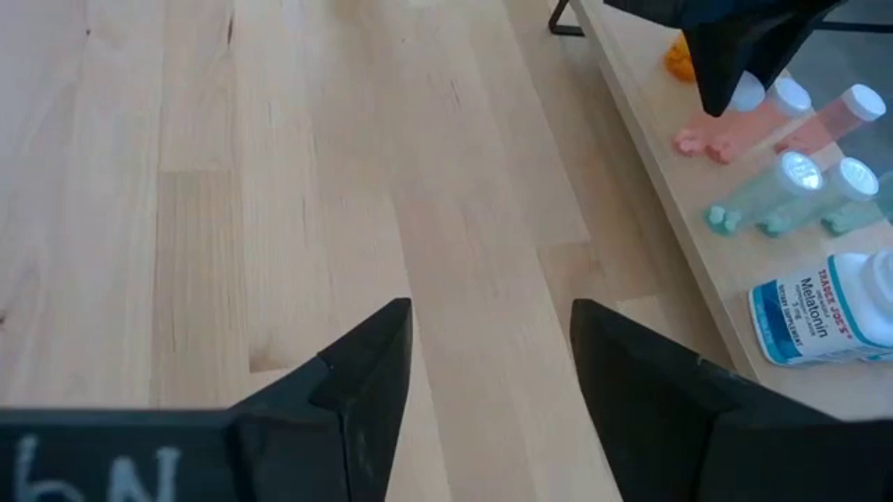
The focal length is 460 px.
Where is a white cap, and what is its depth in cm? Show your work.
Location: (791, 99)
Edge pixels: (775, 83), (804, 113)
Size in pixels = √((804 − 775)² + (113 − 83)²) = 42 px
Real size ≈ 2.6 cm
Distance = focal length × real size / size in pixels = 460 × 2.6 / 42 = 28.5 cm
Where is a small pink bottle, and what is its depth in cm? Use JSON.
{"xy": [857, 109], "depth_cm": 30.6}
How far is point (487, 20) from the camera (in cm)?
41.4
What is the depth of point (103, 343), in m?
0.228
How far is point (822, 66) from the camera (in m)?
2.165
